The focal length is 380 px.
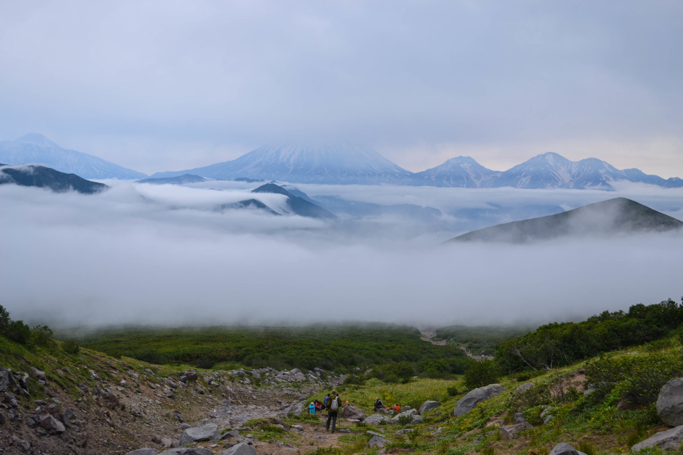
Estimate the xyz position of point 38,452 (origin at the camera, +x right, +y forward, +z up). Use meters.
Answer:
(-11.06, 13.97, -8.23)

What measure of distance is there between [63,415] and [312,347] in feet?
180

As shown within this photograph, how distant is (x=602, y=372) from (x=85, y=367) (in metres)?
26.0

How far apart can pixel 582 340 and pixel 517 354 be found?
4.98m

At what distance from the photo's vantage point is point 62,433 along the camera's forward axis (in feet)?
51.0

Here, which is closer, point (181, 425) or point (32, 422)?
point (32, 422)

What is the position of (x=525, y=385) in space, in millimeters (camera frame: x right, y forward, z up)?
(9470, 19719, -8149)

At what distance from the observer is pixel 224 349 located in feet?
186

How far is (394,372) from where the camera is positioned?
153ft

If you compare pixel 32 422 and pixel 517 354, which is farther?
pixel 517 354

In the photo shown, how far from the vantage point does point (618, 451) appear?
32.8 feet

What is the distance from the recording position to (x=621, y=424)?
1136 cm

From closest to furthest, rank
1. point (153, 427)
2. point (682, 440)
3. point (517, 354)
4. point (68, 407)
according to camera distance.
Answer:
1. point (682, 440)
2. point (68, 407)
3. point (153, 427)
4. point (517, 354)

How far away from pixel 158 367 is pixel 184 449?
1926 cm

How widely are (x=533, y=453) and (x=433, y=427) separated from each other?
891 cm

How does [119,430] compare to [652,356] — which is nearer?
[652,356]

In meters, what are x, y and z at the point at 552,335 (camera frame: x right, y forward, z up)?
(16.96, 30.73, -8.72)

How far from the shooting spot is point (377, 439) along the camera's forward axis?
1700cm

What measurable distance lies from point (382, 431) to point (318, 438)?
3573 mm

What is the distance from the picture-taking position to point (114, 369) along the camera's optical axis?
2519 centimetres

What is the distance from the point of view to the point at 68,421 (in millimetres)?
16312

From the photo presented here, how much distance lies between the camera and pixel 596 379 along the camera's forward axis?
14188 mm

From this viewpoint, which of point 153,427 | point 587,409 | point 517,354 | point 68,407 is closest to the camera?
point 587,409
